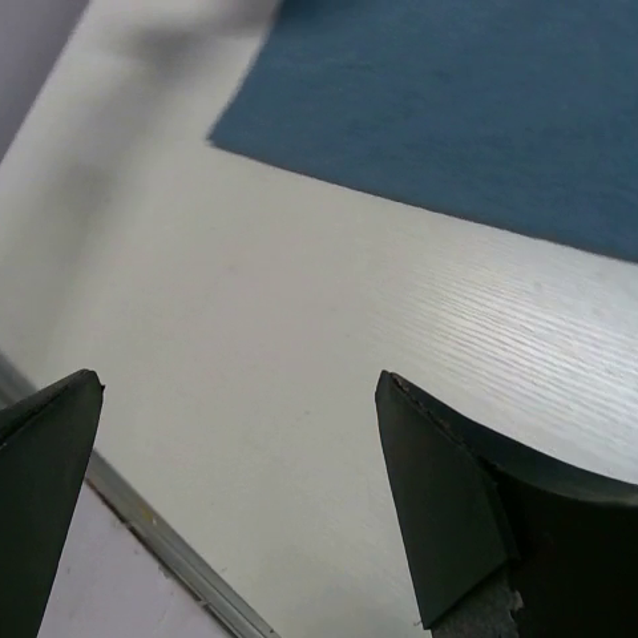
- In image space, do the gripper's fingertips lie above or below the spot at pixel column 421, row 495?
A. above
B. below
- A
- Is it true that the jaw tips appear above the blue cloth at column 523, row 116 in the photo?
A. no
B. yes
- A
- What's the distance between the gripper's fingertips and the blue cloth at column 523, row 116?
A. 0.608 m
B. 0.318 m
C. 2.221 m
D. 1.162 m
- B
